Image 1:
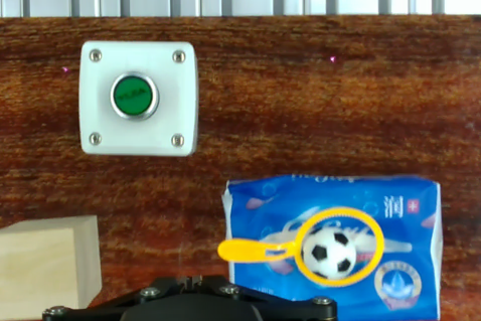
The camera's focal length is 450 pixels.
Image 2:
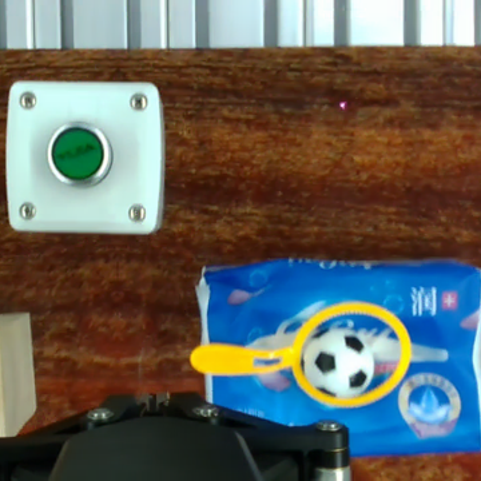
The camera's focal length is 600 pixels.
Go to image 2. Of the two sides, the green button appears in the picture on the left.
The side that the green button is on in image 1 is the left.
